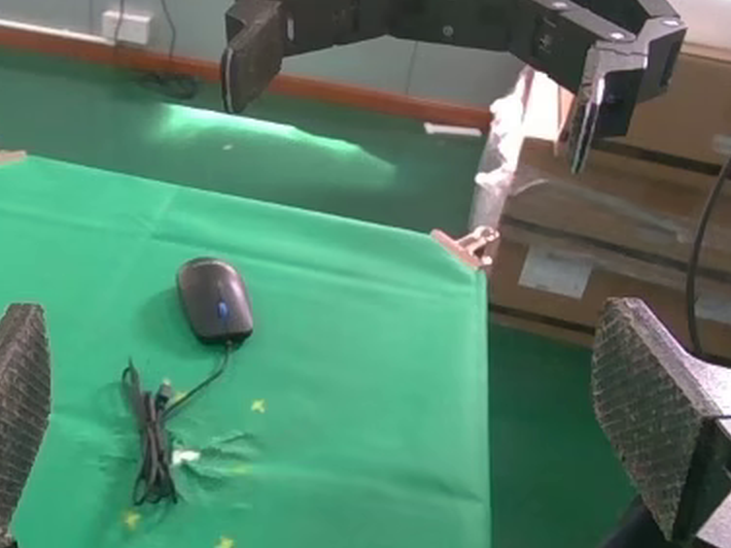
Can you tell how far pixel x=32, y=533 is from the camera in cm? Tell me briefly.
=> 50.5cm or so.
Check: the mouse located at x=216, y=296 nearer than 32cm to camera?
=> no
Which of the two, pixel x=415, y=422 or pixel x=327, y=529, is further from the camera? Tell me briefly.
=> The more distant is pixel x=415, y=422.
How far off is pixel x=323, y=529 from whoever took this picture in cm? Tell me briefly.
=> That's 54.7cm.
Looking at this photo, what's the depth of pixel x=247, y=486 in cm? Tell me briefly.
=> I'd say 56.4cm.
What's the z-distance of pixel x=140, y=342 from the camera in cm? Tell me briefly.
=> 65.6cm.
